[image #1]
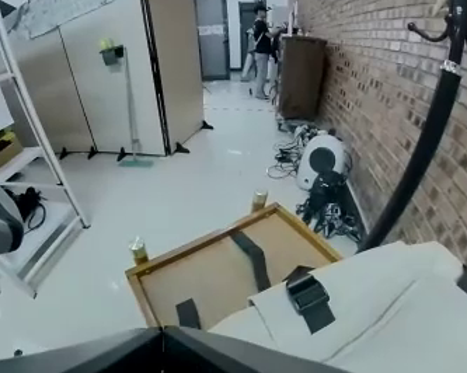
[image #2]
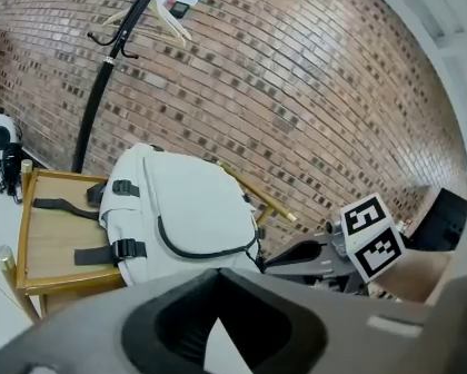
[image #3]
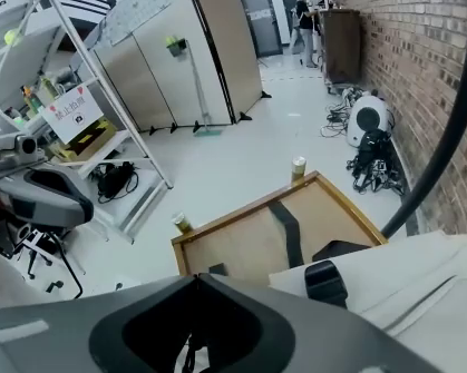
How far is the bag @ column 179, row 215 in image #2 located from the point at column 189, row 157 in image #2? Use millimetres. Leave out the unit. 190
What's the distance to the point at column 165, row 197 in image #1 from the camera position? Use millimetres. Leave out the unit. 1483
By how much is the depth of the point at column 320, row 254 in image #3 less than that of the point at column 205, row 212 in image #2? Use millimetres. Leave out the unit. 163
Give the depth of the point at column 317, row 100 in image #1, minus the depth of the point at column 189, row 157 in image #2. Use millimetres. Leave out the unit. 1908
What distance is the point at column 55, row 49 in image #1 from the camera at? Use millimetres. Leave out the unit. 1426
